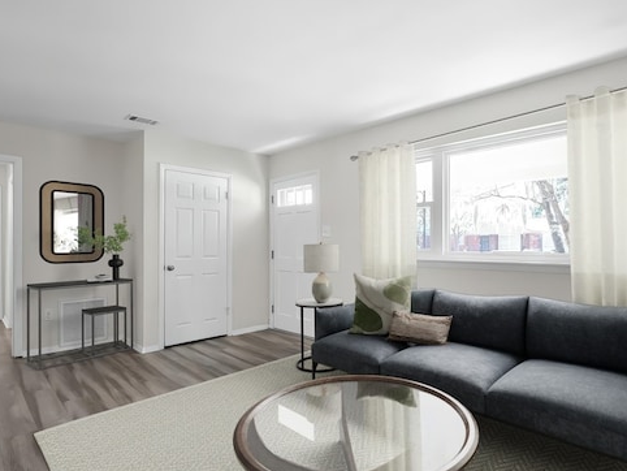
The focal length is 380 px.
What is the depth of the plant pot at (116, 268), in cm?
426.6
